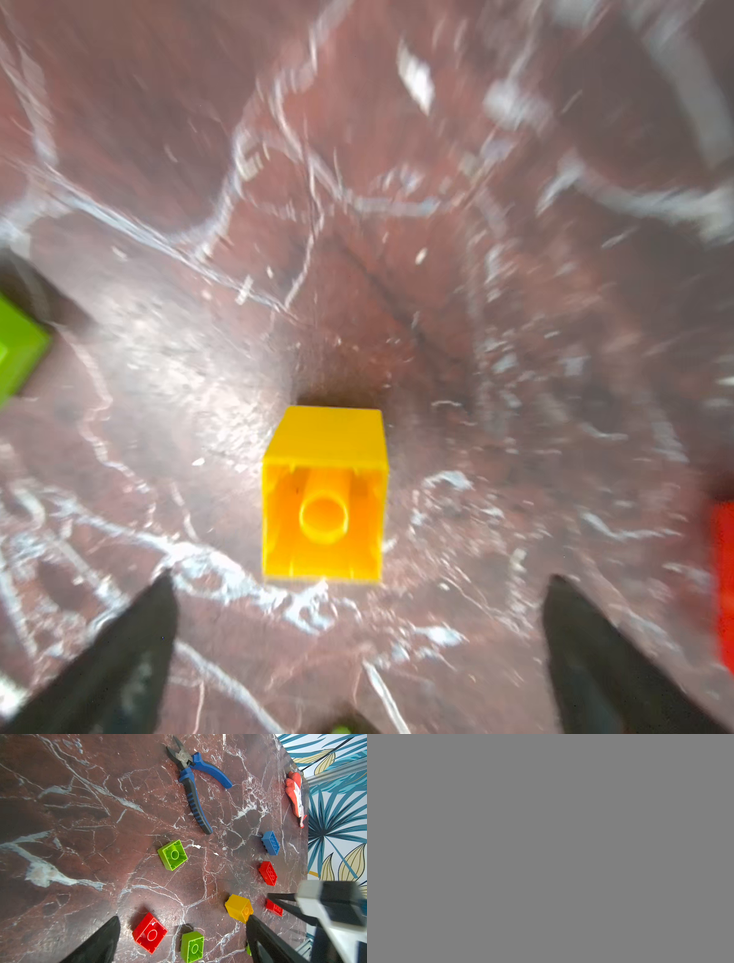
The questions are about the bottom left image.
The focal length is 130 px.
Sideways and up-down adjustment to point the claw at the red brick located at (150, 933)? Tell me briefly. Translate 4.4 cm left and 8.4 cm down.
Should the end effector go left or right so it's aligned with the yellow brick located at (239, 908)? Tell me briefly. My answer: right.
If the hand keeps moving straight where it points, how far until the fingertips are level with the red brick located at (150, 933)? Tell me briefly. About 4.2 cm along the axis.
